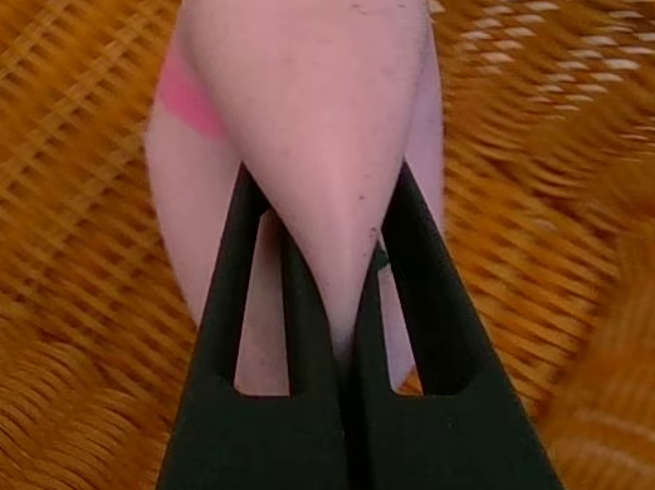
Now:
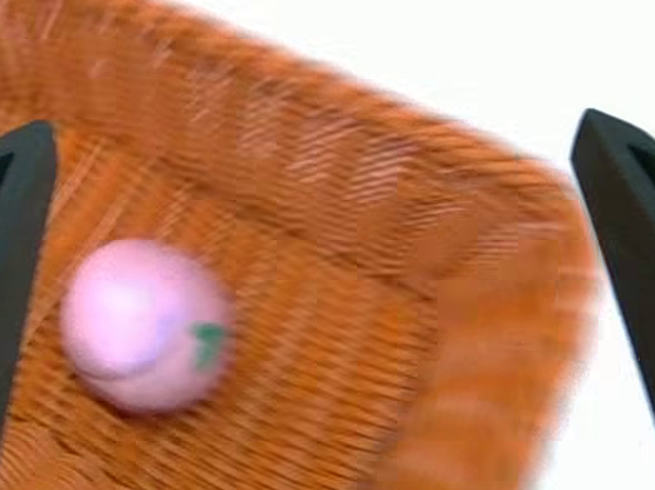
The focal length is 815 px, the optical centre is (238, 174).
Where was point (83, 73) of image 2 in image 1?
out of view
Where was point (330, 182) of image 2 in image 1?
[513, 66]
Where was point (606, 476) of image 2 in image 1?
out of view
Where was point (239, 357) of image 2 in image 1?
hidden
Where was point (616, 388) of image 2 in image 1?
out of view
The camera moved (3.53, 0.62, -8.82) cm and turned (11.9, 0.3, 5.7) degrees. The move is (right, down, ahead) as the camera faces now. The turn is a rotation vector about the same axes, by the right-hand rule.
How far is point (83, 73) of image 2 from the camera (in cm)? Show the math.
Same point in image 1: out of view, so can't triangulate
Estimated depth ~ 32.9 cm
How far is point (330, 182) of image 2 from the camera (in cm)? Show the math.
Same point in image 1: (513, 66)
Lens distortion: small
Corrected for the turn = (513, 66) rotated by (-11.9, -0.3, -5.7) degrees = (502, 209)
Shift in x = 502 - 330 = 172 px
Pixels from centre = 502 - 238 = 264 px
Depth = (focal length * move right - pixels from centre * move ahead) / shift = (815 * 3.53 - 264 * (-8.82)) / 172 = (2876.95 - (-2328.48)) / 172 = 5205.43 / 172 = 30.3 cm
